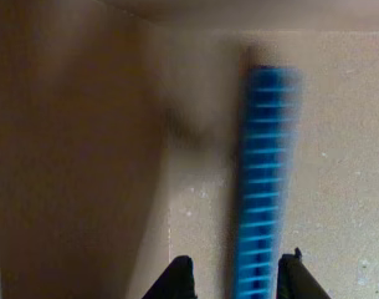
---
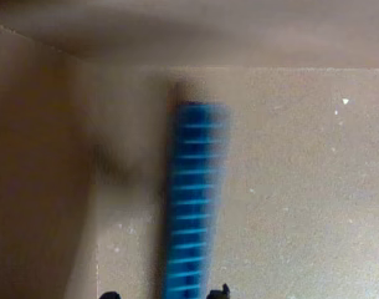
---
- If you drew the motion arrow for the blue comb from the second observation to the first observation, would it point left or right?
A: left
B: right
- B
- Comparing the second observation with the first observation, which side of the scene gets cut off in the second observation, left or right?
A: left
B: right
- A
